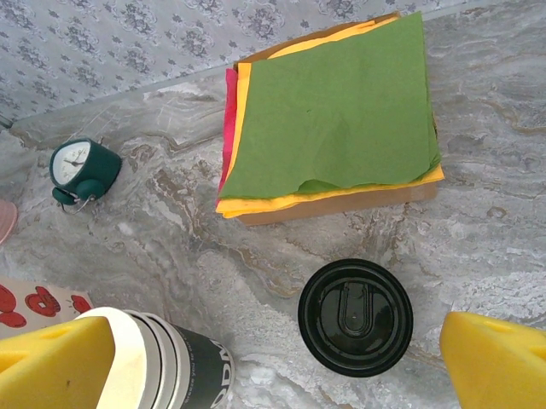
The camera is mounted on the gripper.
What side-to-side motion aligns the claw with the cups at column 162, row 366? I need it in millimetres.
left by 73 mm

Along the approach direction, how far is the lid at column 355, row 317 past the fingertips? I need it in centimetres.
14.2 cm

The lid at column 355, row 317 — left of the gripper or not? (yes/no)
no

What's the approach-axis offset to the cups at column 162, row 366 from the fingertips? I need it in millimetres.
80 mm

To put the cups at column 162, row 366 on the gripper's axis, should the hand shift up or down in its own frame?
down

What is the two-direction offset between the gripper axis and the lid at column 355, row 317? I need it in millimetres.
right by 67 mm, down by 132 mm

